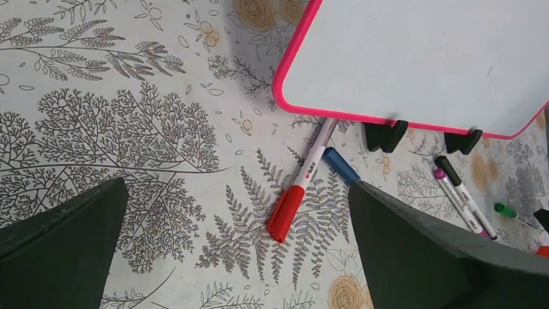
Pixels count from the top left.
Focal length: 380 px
Prompt: If a robot misplaced the white marker at column 440, row 176 onto the blue-capped marker at column 331, row 156's location, which direction in the image fixes it, right or left?
a. right
b. left
Response: a

Prompt: Working up from the photo's lower edge, would the red-capped marker at column 282, row 218 be met sooner than the blue-capped marker at column 331, row 156?
a. no
b. yes
Response: b

Prompt: If the white marker at column 440, row 176 and the red-capped marker at column 282, row 218 swapped places, which way would the white marker at column 440, row 176 have to move across the image, right or left?
a. left
b. right
Response: a

Prompt: In a Cartesian frame with y pointing up over the image, would subtracting the y of the red-capped marker at column 282, row 218 from the y of the blue-capped marker at column 331, row 156 give a positive or negative number?
a. negative
b. positive
Response: b

